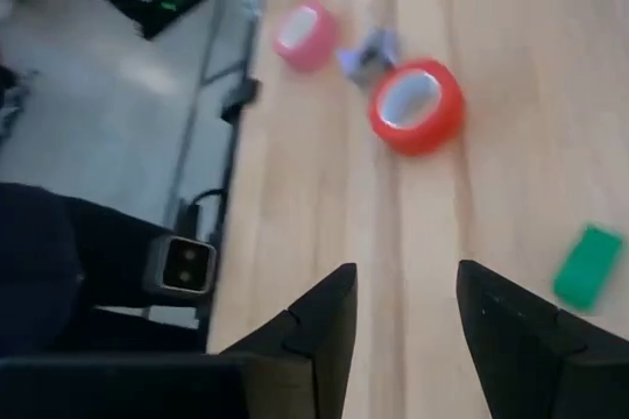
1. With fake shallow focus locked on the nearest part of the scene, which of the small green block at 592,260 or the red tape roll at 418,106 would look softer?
the red tape roll
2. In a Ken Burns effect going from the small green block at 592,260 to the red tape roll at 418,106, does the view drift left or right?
left
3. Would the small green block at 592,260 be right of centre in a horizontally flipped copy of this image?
no
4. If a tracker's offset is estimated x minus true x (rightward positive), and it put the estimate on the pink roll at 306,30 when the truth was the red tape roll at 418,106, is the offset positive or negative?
negative
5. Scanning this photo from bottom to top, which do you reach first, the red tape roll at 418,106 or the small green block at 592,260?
the small green block
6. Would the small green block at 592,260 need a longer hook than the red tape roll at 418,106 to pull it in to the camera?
no
